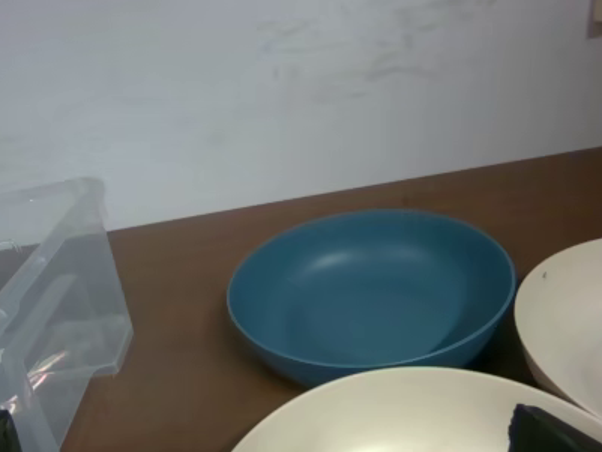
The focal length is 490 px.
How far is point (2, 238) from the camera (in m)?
0.414
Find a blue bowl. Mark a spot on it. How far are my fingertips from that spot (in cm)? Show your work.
Where the fingertips would meet: at (251, 436), depth ≈ 9.5 cm
Blue bowl: at (374, 290), depth ≈ 41.2 cm
Forward = object depth - fingertip depth = 41.2 - 9.5 = 31.7 cm
Right of the fingertips ≈ 10.4 cm
Down from the fingertips ≈ -0.7 cm
Distance = sqrt(forward^2 + right^2 + down^2) = sqrt(31.7^2 + 10.4^2 + (-0.7)^2) = 33.4 cm
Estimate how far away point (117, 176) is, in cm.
62.3
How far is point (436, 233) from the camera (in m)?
0.409
